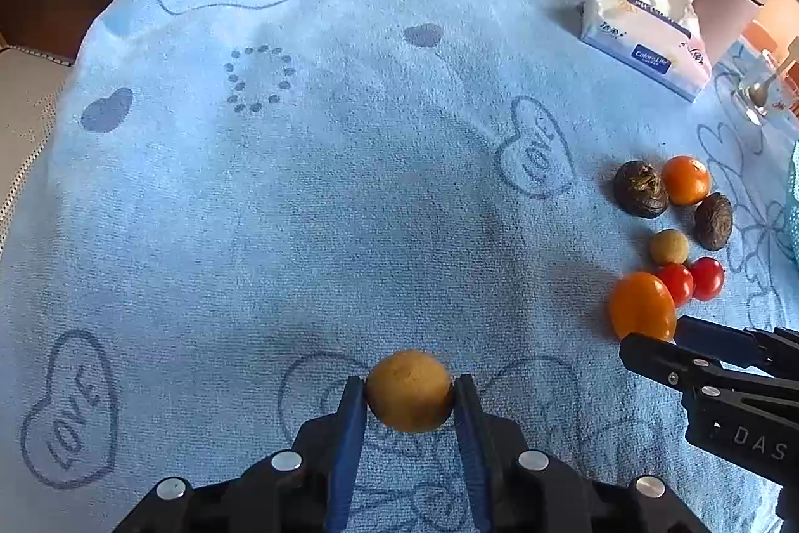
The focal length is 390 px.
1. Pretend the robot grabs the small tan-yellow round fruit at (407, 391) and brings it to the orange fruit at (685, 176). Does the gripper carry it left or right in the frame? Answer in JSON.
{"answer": "right"}
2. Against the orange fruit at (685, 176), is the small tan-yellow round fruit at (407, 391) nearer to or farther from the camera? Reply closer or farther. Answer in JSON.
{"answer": "closer"}
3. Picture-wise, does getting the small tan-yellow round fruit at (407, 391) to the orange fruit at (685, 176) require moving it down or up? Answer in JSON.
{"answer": "up"}
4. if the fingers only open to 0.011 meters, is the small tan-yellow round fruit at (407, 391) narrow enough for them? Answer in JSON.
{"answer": false}
